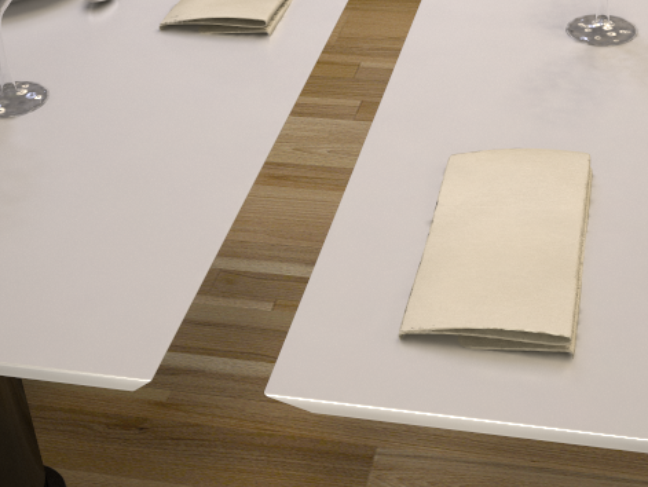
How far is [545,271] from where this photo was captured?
104 centimetres

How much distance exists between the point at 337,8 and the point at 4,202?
52cm

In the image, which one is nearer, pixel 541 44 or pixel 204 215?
pixel 204 215

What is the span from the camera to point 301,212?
2.50 m

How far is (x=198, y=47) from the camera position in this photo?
57.4 inches

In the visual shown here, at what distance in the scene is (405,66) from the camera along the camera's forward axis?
4.55 feet

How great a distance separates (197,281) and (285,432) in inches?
37.4

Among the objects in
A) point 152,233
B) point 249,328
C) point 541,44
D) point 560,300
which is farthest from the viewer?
point 249,328

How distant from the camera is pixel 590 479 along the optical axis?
1.88 metres

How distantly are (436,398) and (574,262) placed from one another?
19 centimetres

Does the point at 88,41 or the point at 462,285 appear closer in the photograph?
the point at 462,285

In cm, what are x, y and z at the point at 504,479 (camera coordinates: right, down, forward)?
(28, 36, 189)

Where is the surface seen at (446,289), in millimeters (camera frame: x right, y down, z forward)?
(103, 39, 1033)

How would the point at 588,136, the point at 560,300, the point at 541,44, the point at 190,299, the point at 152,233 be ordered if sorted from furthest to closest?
the point at 541,44 > the point at 588,136 > the point at 152,233 > the point at 190,299 > the point at 560,300

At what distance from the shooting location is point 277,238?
2428mm

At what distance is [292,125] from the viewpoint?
278 centimetres

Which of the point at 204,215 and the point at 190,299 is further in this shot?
the point at 204,215

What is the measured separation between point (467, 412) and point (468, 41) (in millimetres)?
614

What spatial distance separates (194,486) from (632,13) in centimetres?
98

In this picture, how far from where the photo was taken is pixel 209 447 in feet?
6.52

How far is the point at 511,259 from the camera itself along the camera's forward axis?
3.48ft

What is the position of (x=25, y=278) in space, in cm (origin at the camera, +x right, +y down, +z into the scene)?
(-27, 3, 111)

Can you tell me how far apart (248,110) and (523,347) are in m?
0.48
